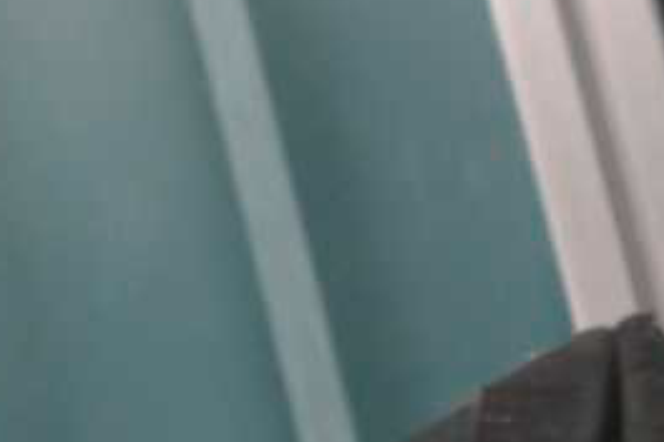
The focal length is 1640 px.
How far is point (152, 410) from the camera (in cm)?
36.3
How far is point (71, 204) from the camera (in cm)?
36.7
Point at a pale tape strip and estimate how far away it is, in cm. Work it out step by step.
Pixel: (230, 94)
Opposite edges: (212, 102), (270, 87)
Size in pixels = √((270 − 212)² + (102 − 87)²) = 60 px
Actual size ≈ 1.4 cm
Distance from the camera = focal length × actual size ÷ size in pixels = 1640 × 1.4 ÷ 60 = 38.3 cm
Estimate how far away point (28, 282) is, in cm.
36.7
